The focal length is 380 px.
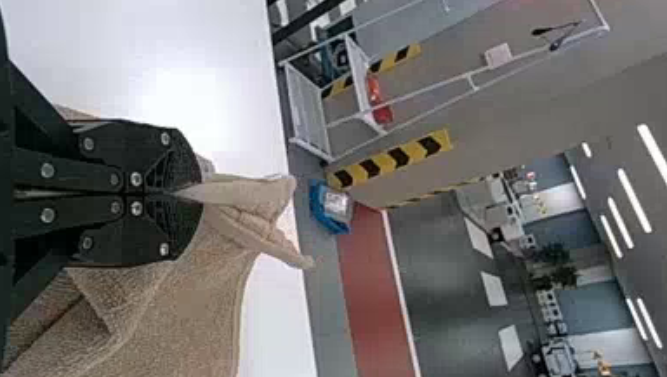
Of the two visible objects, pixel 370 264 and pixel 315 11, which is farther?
pixel 370 264

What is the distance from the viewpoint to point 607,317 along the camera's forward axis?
10642 mm

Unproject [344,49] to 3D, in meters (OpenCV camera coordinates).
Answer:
(0.077, -0.954, 2.592)

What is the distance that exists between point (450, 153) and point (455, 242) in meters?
3.247

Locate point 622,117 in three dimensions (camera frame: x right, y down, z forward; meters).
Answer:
(1.604, -0.395, 2.096)

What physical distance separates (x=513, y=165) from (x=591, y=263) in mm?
10907

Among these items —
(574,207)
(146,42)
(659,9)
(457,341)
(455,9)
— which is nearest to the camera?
(146,42)

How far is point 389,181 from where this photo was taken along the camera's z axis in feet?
7.969

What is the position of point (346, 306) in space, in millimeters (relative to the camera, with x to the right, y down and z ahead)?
(77, 701, 2233)

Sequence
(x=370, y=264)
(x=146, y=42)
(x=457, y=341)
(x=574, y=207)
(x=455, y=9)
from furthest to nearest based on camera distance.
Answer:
1. (x=574, y=207)
2. (x=457, y=341)
3. (x=370, y=264)
4. (x=455, y=9)
5. (x=146, y=42)

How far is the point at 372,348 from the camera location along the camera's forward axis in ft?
7.618

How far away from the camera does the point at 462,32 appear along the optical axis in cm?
214.8

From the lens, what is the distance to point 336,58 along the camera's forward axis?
8.598 feet

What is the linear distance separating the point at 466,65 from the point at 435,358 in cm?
230.1

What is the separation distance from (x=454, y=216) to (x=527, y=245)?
7392 millimetres

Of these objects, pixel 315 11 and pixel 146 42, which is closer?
pixel 146 42

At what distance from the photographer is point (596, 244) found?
433.30 inches

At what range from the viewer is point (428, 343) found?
3066 mm

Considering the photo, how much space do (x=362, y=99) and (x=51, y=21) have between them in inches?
70.40

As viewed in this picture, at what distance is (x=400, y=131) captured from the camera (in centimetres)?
218.3

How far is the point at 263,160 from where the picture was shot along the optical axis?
1.559 ft

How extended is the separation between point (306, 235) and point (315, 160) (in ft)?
1.696
